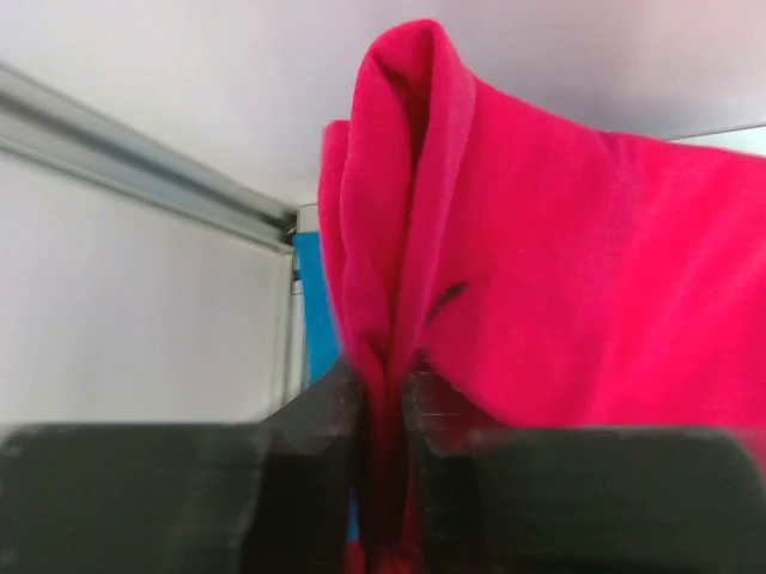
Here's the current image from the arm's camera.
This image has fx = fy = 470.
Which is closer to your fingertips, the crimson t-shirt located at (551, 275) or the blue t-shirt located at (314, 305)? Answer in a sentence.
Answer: Relative to the fingertips, the closer of the crimson t-shirt located at (551, 275) and the blue t-shirt located at (314, 305) is the crimson t-shirt.
